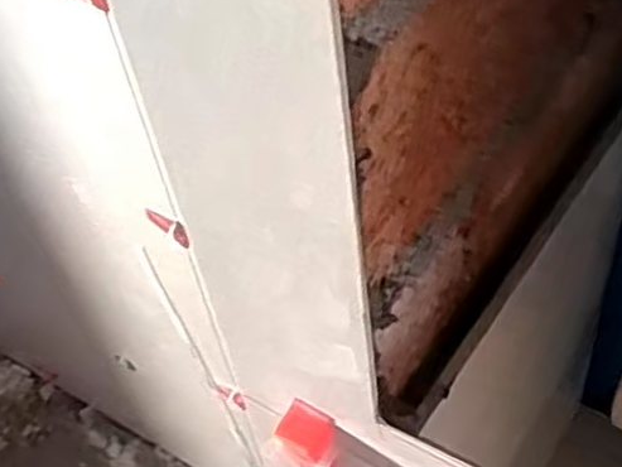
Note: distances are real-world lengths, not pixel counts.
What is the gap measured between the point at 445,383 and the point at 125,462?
1.507 meters

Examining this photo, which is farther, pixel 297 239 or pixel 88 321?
pixel 88 321

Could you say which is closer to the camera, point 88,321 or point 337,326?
point 337,326

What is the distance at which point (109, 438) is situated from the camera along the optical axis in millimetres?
1800

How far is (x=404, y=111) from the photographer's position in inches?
11.51

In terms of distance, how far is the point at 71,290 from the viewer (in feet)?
5.965

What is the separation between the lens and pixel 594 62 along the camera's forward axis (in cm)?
47.1

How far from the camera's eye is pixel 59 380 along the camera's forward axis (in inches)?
73.06

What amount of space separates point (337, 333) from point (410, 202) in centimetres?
5.8

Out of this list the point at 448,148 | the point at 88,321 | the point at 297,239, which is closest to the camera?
the point at 297,239

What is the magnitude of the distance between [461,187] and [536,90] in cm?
7.4

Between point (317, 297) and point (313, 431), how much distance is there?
3.62 inches

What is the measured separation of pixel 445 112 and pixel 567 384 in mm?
409

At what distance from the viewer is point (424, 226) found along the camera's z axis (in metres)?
0.351

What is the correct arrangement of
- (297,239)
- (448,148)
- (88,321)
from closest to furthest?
1. (297,239)
2. (448,148)
3. (88,321)

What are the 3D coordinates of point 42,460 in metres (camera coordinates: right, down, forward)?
(-0.550, 0.473, 1.801)

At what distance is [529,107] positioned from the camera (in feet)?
1.334

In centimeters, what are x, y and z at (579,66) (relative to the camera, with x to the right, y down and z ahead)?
(14.1, -8.6, 45.4)

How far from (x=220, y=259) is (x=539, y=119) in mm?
192

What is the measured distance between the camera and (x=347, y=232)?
0.851 feet

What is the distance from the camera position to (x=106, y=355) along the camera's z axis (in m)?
1.825

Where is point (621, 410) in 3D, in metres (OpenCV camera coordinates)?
(0.221, 0.126, 0.594)

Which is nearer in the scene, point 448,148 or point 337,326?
point 337,326
